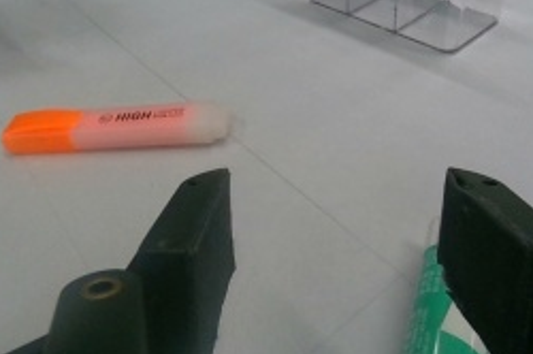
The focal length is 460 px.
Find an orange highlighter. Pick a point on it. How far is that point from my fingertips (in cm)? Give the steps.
Where the fingertips would meet: pixel (331, 214), depth ≈ 11.2 cm
Orange highlighter: pixel (116, 129), depth ≈ 23.6 cm
Ahead = object depth − fingertip depth = 23.6 − 11.2 = 12.4 cm
Right of the fingertips ≈ -10.0 cm
Down from the fingertips ≈ -3.4 cm
Distance = √(ahead² + right² + down²) = √(12.4² + (-10.0)² + (-3.4)²) = 16.3 cm
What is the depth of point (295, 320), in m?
0.167
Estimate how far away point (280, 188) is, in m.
0.213
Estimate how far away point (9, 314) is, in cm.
18.0
